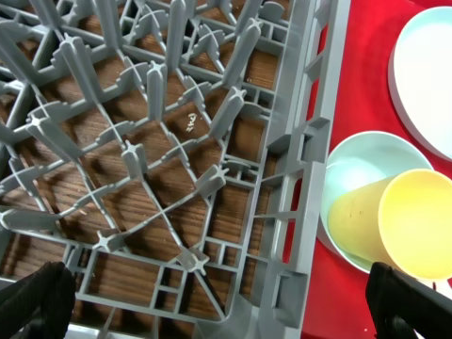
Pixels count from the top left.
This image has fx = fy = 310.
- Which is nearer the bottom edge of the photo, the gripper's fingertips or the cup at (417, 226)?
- the gripper's fingertips
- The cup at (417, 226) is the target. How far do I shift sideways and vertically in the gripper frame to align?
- 15.2 centimetres to the right, then 7.0 centimetres down
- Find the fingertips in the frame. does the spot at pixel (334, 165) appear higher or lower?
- higher
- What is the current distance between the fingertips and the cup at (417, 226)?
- approximately 20.6 centimetres
